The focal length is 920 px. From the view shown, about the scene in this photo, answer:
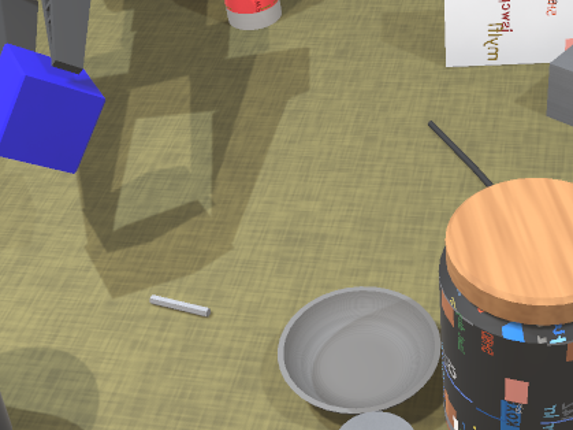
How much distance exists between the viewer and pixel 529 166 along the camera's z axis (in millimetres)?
584

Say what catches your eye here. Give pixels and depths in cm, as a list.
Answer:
- bowl [358, 349]: 48.6 cm
- cube [40, 111]: 49.0 cm

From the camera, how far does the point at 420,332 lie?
0.477m

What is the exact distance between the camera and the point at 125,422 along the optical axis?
477 millimetres

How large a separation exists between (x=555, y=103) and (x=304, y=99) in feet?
0.592

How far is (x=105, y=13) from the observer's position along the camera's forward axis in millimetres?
816

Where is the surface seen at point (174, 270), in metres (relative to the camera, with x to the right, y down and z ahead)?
(-0.068, 0.034, 0.558)

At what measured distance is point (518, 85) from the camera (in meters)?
0.651

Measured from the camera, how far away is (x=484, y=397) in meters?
0.385

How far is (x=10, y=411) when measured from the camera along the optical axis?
49.4 cm

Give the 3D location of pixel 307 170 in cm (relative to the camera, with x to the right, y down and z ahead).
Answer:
(1.4, -3.0, 61.2)

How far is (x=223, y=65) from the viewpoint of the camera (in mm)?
726
